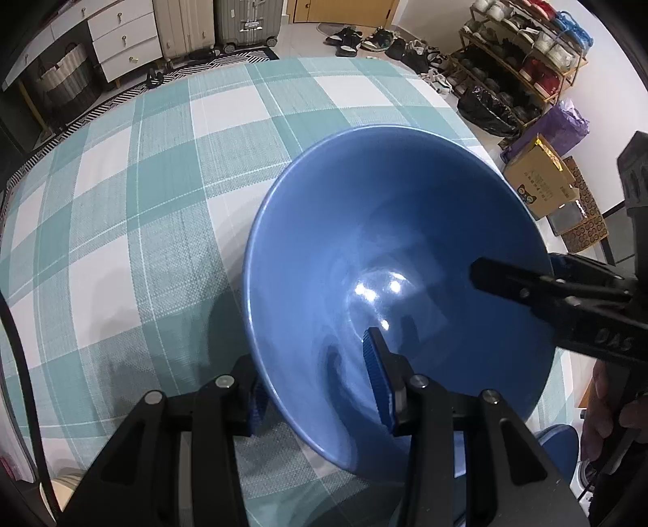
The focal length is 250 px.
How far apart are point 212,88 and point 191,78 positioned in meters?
0.053

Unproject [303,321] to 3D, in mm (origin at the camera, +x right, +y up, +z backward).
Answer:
(-8, -24, -113)

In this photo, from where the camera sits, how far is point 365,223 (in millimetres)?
145

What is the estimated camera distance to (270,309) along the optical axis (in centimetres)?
8.8

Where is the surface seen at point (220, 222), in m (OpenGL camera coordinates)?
(-0.074, 0.034, -0.169)

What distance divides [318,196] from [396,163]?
5.1 centimetres

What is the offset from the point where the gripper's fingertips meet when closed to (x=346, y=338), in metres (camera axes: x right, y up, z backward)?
(0.014, -0.005, -0.008)

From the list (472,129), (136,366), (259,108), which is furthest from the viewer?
(472,129)

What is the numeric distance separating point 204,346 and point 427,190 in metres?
0.172

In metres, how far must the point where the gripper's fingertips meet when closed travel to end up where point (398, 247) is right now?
0.075

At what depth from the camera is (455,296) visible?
15.5 cm

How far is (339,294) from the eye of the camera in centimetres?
14.5

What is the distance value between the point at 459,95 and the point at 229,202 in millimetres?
1621

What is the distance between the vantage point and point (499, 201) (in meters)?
0.121

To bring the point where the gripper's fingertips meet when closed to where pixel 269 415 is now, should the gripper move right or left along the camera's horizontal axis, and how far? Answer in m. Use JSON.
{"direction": "left", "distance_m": 0.033}

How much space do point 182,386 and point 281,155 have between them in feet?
0.638

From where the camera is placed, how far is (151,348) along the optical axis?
5.32 inches

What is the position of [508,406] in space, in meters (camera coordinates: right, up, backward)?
(0.062, -0.046, -0.056)

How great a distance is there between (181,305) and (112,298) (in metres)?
0.064

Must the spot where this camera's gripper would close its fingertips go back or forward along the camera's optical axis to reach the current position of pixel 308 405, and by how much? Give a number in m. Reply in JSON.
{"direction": "back", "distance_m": 0.049}

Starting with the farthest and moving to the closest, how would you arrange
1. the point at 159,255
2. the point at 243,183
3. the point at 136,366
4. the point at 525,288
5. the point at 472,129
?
the point at 472,129
the point at 243,183
the point at 159,255
the point at 136,366
the point at 525,288

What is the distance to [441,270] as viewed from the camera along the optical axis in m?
0.158

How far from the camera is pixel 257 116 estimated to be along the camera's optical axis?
206 mm

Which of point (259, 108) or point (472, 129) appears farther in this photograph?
point (472, 129)

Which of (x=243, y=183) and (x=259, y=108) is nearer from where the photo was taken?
(x=243, y=183)

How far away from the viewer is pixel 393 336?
0.153 meters

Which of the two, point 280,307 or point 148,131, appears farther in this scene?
point 148,131
